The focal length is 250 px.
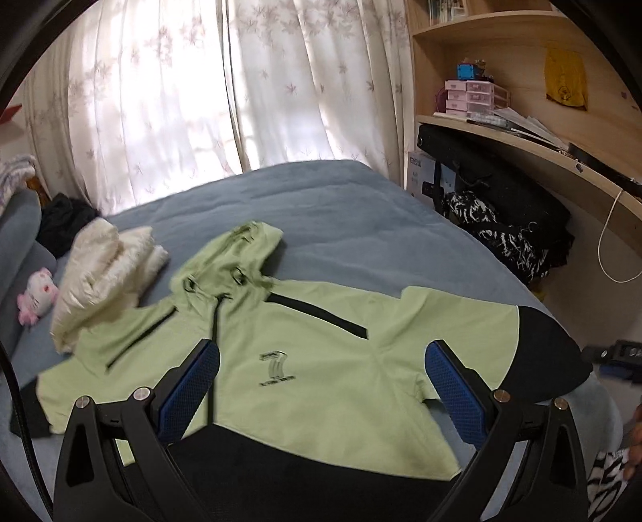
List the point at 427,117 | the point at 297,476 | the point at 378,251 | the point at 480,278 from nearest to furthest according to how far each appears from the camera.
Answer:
the point at 297,476 → the point at 480,278 → the point at 378,251 → the point at 427,117

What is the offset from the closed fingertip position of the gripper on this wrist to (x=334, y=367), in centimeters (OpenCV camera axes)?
(2.0, 9.4, 18.5)

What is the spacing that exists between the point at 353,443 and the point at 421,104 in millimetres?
1289

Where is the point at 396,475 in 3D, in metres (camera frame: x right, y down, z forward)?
(0.081, 0.214, 0.185)

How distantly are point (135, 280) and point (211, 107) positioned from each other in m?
0.969

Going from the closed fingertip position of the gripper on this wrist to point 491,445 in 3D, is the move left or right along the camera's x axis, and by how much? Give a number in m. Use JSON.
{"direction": "right", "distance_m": 0.047}

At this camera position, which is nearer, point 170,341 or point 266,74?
point 170,341

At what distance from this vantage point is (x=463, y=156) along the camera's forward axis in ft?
2.438

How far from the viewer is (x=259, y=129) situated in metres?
1.055

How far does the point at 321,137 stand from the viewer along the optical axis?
3.652 feet

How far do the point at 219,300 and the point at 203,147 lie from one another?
99.7 cm

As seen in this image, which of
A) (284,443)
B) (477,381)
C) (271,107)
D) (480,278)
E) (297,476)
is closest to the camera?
(477,381)

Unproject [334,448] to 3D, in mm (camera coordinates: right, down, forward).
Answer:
(16, 199, 227)

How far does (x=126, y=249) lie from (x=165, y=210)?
52.0 cm

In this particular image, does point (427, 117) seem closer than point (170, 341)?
No

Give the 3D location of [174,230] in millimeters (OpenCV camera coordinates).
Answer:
(-468, -132, 694)

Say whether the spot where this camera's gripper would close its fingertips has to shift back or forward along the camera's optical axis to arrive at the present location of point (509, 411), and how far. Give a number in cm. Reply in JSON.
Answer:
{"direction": "back", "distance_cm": 7.8}

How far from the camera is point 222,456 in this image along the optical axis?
215 millimetres

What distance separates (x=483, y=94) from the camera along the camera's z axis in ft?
1.986

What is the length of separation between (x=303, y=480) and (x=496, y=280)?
0.477 m

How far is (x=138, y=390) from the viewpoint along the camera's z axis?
63 mm

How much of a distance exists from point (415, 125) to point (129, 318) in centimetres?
132.4

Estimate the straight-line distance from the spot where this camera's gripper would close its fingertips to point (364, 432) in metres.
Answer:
0.191

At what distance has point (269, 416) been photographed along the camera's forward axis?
0.266 metres

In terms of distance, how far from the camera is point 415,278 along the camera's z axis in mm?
441

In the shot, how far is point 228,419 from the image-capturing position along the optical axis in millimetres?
261

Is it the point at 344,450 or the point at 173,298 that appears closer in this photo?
the point at 344,450
